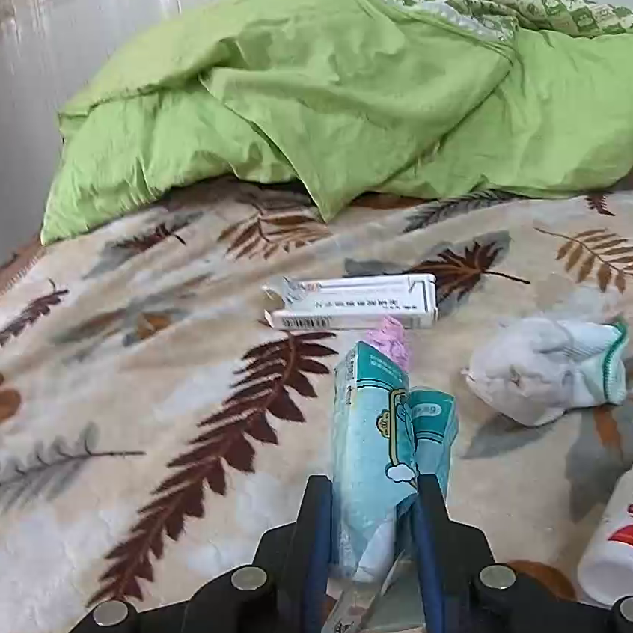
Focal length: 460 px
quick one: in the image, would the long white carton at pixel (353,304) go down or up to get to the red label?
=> down
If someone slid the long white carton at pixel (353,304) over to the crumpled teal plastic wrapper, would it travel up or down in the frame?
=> down
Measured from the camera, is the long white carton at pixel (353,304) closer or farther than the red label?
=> farther
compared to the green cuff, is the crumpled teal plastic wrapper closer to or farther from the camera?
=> closer
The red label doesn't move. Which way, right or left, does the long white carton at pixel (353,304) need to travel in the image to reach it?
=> right
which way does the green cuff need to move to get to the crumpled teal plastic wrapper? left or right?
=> left
